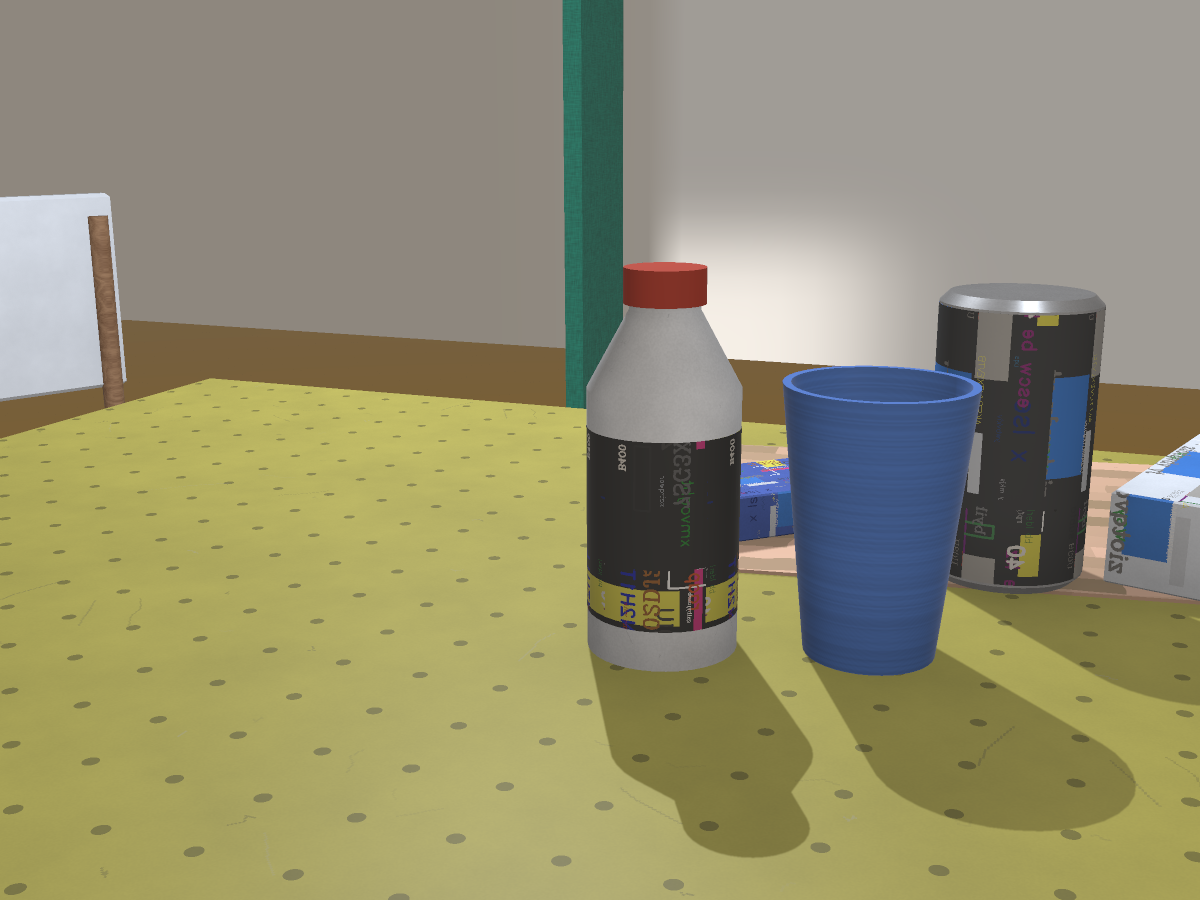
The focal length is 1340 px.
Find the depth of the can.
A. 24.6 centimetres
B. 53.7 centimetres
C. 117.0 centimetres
B. 53.7 centimetres
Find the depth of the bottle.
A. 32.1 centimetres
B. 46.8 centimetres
B. 46.8 centimetres
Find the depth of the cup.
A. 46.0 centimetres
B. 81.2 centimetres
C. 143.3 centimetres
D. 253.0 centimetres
A. 46.0 centimetres
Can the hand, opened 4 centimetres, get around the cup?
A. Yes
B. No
B. No
